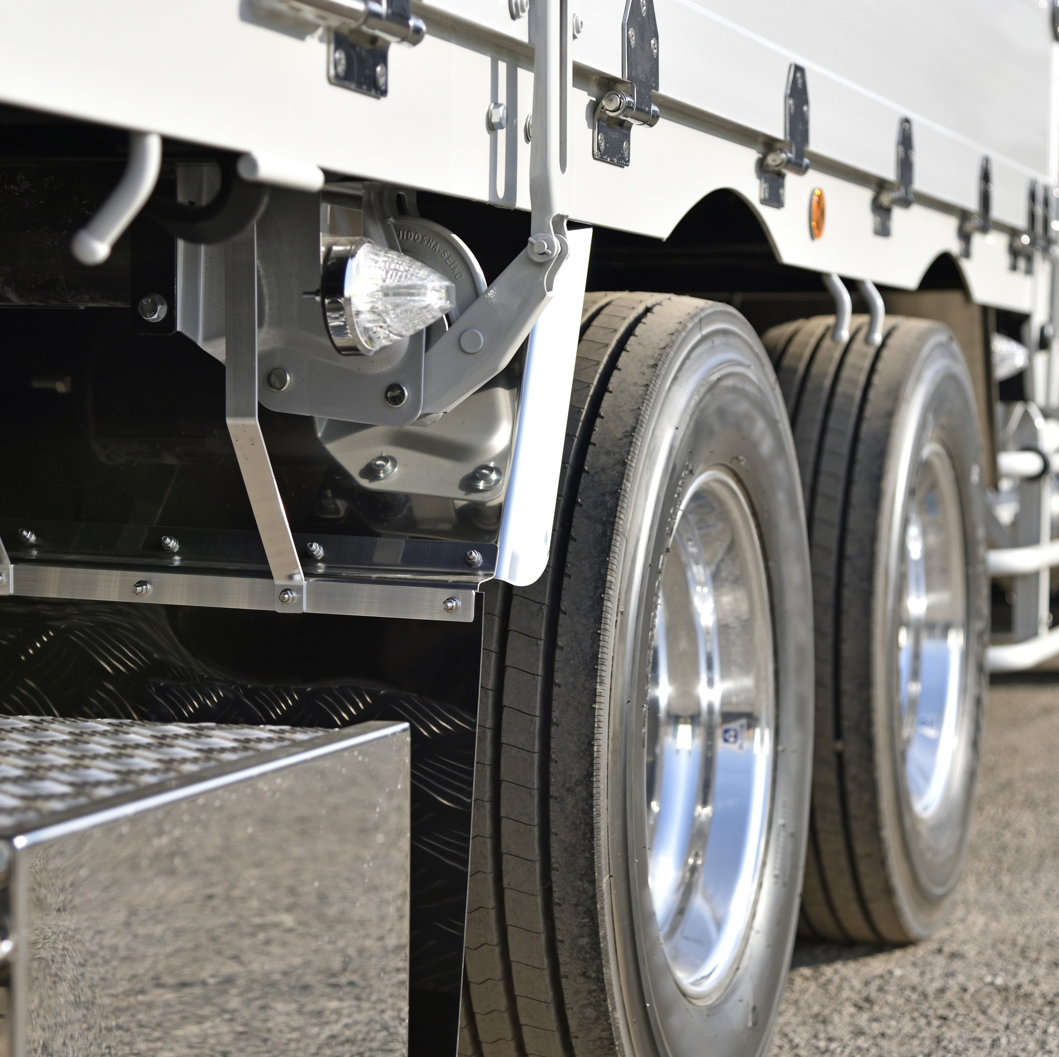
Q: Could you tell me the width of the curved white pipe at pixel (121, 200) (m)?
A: 0.027
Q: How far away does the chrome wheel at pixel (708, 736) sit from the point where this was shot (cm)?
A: 277.4
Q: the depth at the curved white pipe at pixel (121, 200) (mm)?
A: 1778
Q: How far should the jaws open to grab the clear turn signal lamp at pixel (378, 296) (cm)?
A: 9.9
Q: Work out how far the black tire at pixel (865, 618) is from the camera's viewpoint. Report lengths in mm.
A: 3021
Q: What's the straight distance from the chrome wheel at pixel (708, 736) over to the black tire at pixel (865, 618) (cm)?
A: 36.8
